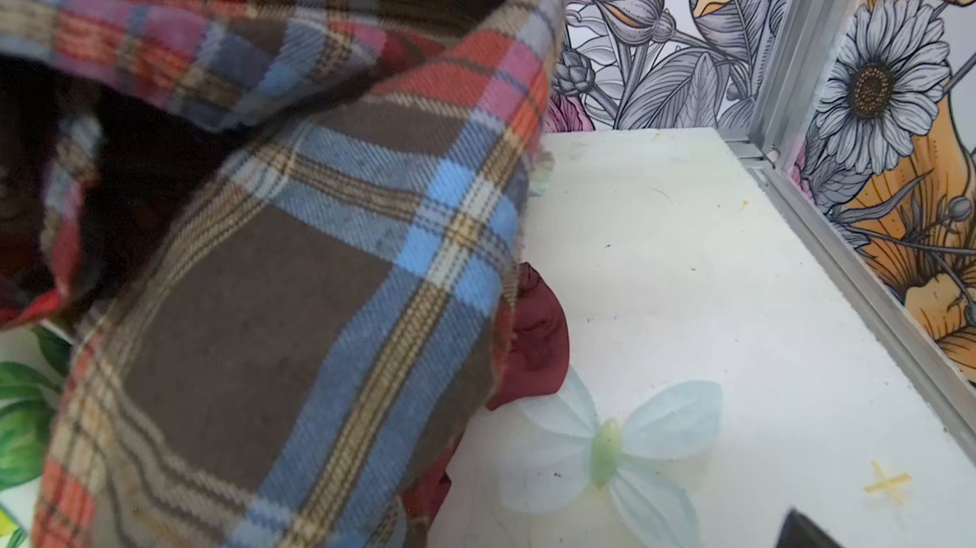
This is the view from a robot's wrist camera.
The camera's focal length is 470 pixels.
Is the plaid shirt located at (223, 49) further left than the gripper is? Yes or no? Yes.
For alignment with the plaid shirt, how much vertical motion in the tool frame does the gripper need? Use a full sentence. According to the wrist camera, the plaid shirt sits relative to the claw's center line at 83 millimetres up.
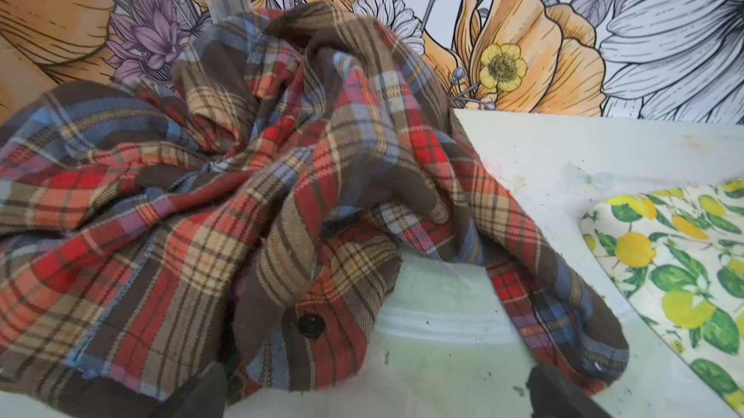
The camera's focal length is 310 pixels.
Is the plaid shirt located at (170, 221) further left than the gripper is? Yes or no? Yes.
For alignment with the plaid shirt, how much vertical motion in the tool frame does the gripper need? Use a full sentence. According to the wrist camera, the plaid shirt sits relative to the claw's center line at 17 millimetres up.
